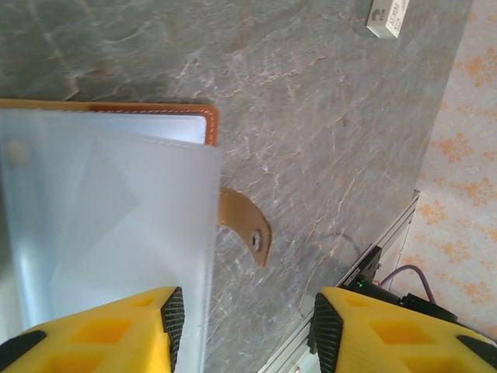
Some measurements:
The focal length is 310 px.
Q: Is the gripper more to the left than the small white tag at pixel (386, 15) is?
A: yes
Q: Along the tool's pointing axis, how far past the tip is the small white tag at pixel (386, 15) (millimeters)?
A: 179 mm
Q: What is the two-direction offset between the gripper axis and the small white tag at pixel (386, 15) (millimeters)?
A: right: 97 mm and up: 88 mm
